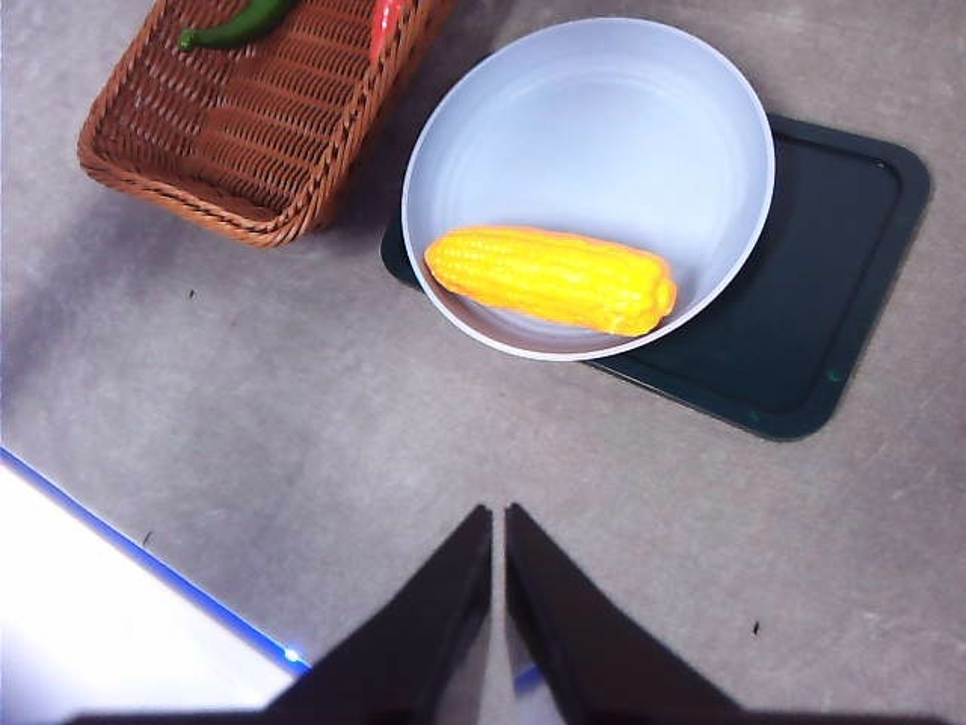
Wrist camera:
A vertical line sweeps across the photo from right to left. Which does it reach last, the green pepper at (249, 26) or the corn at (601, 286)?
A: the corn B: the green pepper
B
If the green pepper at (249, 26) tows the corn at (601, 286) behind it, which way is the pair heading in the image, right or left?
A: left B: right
A
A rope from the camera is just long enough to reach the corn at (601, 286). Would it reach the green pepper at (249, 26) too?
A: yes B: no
B
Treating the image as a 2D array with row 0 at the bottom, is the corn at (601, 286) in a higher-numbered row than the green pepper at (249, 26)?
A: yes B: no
B
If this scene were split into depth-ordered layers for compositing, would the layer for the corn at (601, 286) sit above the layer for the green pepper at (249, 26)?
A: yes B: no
A
